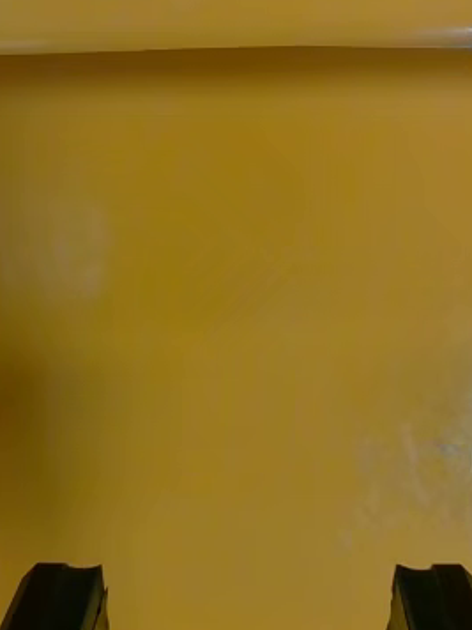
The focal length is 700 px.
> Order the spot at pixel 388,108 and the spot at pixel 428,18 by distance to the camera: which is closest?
The spot at pixel 428,18 is closest.
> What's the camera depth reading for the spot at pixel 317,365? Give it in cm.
21.7 cm from the camera.
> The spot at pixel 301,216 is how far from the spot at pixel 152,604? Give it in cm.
~15.5 cm
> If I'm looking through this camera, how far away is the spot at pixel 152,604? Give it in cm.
Somewhere near 26.3 cm.
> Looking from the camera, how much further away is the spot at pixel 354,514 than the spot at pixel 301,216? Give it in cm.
4.7 cm, approximately.
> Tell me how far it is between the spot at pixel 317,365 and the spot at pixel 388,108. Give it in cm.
My estimate is 8.0 cm.
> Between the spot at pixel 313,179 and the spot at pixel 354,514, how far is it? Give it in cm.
11.8 cm
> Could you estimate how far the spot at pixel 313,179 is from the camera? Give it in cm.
Maybe 19.1 cm.
